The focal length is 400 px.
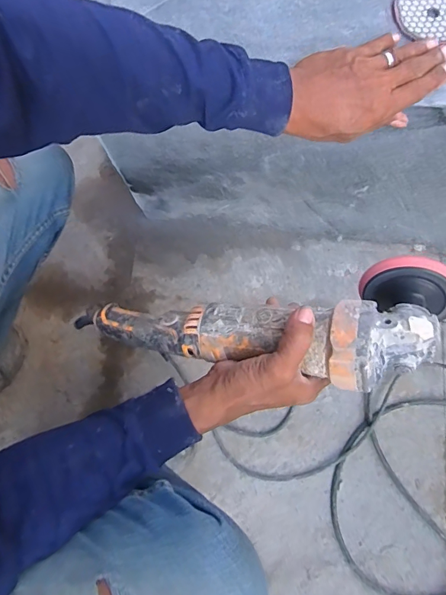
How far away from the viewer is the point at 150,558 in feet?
1.027

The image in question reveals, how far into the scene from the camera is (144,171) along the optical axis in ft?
2.014

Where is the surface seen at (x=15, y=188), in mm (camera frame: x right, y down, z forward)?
(-265, -145, 532)

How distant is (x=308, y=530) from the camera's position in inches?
26.72

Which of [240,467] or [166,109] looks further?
[240,467]

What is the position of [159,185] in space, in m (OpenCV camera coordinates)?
(-0.100, -0.186, 0.657)

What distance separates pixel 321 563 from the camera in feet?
2.170

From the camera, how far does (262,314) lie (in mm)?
393

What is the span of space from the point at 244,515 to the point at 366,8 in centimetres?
74.3

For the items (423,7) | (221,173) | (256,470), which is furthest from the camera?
(256,470)

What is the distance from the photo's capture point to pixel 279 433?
0.717 m

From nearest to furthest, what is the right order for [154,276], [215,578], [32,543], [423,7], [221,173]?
[215,578], [32,543], [423,7], [221,173], [154,276]

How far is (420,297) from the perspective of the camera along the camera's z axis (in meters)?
0.380

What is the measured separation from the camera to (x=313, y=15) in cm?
42.0

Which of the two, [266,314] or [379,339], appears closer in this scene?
[379,339]

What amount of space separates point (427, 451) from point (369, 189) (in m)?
0.460

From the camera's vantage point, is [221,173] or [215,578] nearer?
[215,578]

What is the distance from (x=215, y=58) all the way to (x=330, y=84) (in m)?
0.113

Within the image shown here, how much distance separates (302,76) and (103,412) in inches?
14.46

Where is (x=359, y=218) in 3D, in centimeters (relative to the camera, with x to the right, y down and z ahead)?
(24.2, -14.1, 68.6)

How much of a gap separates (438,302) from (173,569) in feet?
1.042

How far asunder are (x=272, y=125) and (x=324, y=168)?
7.82 inches

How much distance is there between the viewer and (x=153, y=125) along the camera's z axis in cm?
34.8
